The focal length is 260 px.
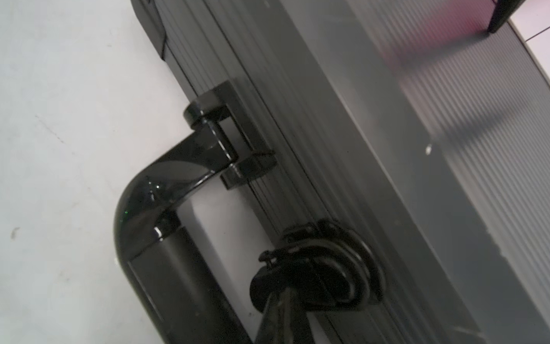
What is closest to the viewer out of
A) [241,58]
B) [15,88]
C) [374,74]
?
[374,74]

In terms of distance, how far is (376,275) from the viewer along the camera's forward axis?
3.14 inches

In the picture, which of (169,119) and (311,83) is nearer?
(311,83)

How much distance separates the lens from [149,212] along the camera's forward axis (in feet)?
0.324

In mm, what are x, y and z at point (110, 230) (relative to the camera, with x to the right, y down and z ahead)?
(-70, 23, 114)

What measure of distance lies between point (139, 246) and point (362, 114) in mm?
88

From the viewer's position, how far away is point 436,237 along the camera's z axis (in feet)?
0.209

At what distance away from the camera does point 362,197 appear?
7.2cm

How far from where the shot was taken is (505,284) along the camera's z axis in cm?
6.6

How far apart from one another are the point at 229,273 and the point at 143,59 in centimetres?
11.7

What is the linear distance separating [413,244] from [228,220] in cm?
9.7

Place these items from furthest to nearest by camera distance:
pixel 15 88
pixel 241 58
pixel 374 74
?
pixel 15 88 > pixel 241 58 > pixel 374 74

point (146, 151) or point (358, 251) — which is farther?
point (146, 151)

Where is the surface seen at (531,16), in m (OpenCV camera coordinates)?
(0.391, -0.221, 0.367)

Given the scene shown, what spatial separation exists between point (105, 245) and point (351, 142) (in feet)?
0.352

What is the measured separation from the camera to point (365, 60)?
0.066m

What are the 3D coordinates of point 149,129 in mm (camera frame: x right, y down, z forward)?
(-64, -20, 134)

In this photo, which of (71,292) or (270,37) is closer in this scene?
(270,37)

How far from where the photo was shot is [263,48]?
7.6 cm

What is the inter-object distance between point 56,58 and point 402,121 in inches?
6.04

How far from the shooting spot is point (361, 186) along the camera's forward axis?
7.1 centimetres

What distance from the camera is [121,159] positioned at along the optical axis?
0.124 meters
